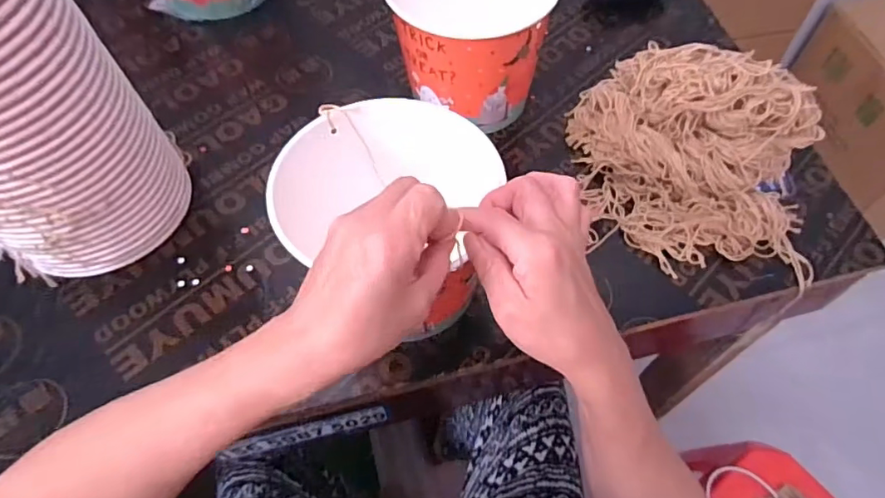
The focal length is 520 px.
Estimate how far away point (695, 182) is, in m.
0.458
